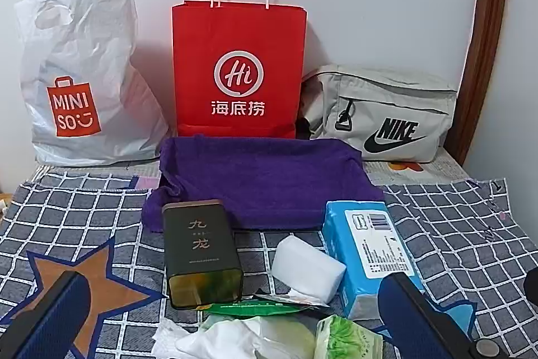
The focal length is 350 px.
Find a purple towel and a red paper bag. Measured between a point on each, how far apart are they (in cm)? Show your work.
Purple towel: pixel (270, 182), depth ≈ 57.9 cm
Red paper bag: pixel (235, 54), depth ≈ 56.2 cm
Difference in the image plane ≈ 22.6 cm
Depth difference = 57.9 - 56.2 = 1.7 cm
Straight-line distance = √(difference in the image plane² + depth difference²) = √(22.6² + 1.7²) = 22.7 cm
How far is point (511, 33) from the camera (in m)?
0.572
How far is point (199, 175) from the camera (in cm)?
58.2
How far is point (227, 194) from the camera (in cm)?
54.7
